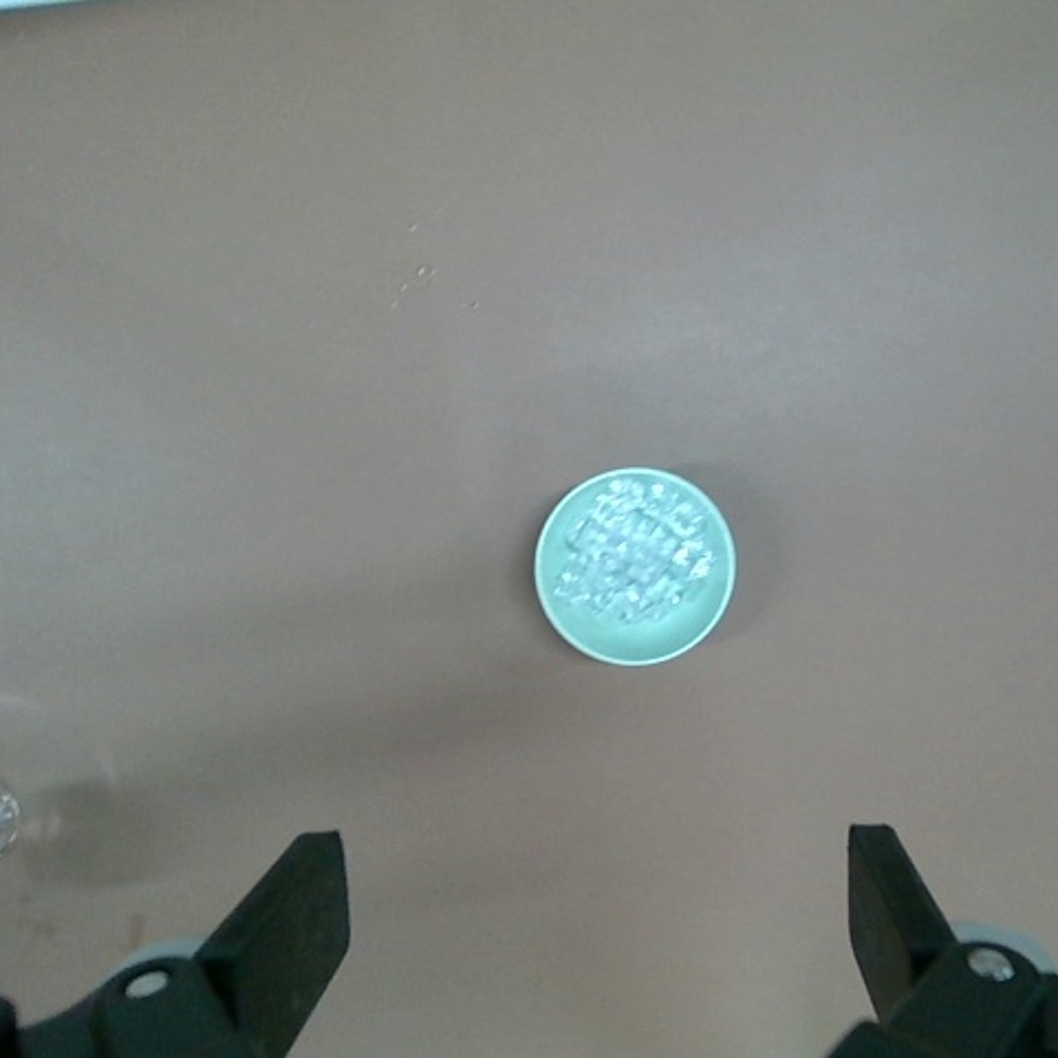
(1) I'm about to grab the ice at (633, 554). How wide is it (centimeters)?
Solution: 9.7 centimeters
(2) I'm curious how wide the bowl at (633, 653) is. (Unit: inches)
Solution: 5.3 inches
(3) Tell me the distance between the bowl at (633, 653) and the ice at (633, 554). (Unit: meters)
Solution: 0.069 meters
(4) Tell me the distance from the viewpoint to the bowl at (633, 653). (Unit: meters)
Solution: 0.586 meters
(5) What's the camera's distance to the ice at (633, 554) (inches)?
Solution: 23.5 inches
